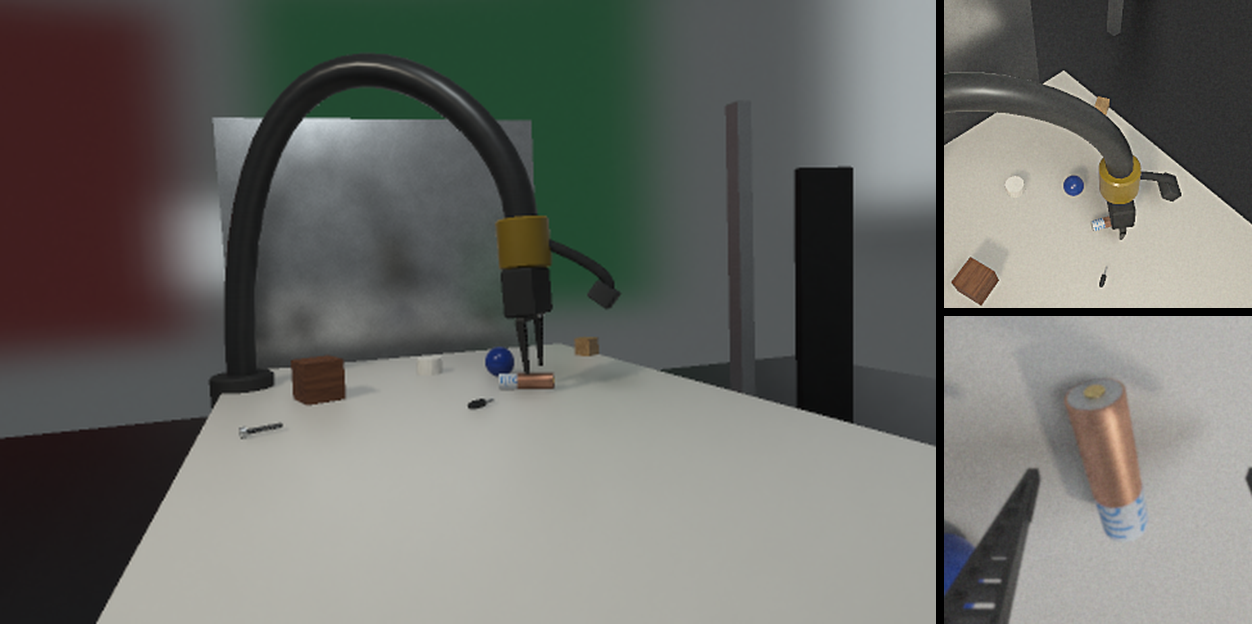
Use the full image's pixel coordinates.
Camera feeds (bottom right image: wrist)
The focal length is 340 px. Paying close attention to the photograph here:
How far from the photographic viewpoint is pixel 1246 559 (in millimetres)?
199

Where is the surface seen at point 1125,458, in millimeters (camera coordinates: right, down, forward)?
(10, -5, 120)

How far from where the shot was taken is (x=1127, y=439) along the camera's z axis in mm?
116

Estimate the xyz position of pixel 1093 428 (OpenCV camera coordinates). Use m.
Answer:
(-0.001, -0.014, 0.108)

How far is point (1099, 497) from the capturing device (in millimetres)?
135

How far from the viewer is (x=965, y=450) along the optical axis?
143 millimetres

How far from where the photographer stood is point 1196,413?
0.128 metres

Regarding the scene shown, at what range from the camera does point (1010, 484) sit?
15.7 cm

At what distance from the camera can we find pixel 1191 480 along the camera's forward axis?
0.506 feet

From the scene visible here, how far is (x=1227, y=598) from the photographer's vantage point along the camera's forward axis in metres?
0.231
